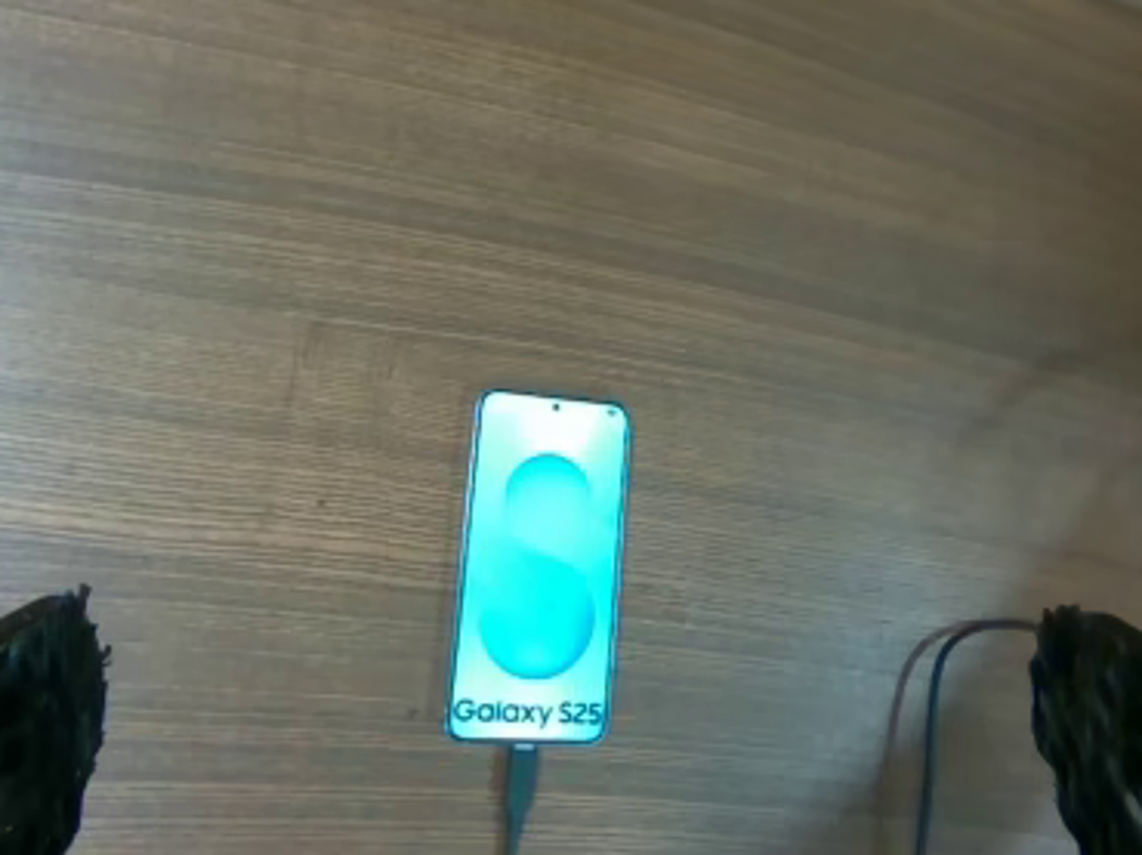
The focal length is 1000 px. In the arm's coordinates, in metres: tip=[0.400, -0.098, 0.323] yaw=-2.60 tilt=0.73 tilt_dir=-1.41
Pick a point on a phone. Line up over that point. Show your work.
Phone: at (547, 446)
Spot straight below the gripper: (321, 549)
Offset right in the image: about 0.093 m
Offset up in the image: about 0.046 m
Image right, in the arm's axes = (cos(yaw), sin(yaw)) = (cos(-2.60), sin(-2.60)) = (-0.857, -0.516)
Image up, in the arm's axes = (-sin(yaw), cos(yaw)) = (0.516, -0.857)
Move = offset right * image right + offset up * image up = 0.093 * (-0.857, -0.516) + 0.046 * (0.516, -0.857) = (-0.056, -0.087) m
Goal = tip + move = (0.400, -0.098) + (-0.056, -0.087) = (0.344, -0.185) m
Distance to move = sqrt((-0.056)^2 + (-0.087)^2) = 0.103 m
Lined up before the move (within 0.02 m)? 0.103 >= 0.02, so no
